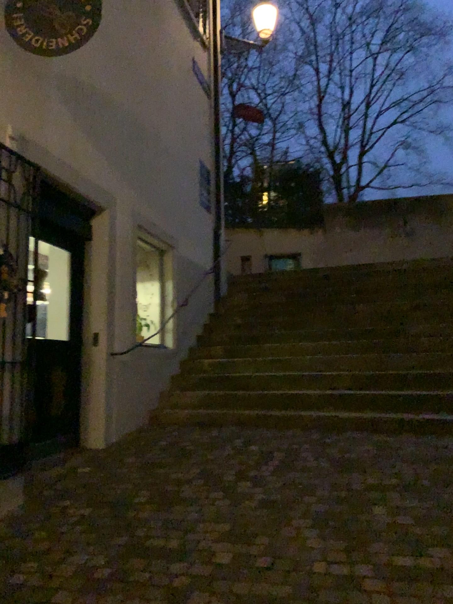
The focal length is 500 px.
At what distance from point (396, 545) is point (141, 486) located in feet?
5.47

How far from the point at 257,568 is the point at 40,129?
3.07 m

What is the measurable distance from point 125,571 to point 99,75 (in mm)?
3989

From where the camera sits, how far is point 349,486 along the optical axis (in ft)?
10.0

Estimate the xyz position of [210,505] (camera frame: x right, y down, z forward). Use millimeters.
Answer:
(-91, 1220, 2932)

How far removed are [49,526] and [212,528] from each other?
0.93 metres

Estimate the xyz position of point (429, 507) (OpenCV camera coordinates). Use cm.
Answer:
(109, 114, 270)

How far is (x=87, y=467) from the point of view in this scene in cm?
376

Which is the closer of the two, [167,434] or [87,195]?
[87,195]

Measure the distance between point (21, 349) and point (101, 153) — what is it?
6.64ft

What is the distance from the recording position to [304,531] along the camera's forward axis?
8.30ft

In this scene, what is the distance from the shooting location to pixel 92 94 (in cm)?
434

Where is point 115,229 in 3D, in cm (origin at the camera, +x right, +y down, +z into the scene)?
(-102, -62, 466)

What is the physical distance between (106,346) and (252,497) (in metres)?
2.06

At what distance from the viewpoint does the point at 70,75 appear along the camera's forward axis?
157 inches

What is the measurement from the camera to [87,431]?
429 centimetres

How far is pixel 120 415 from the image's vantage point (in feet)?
14.9

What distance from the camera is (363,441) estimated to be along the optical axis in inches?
154

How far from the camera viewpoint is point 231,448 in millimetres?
3982
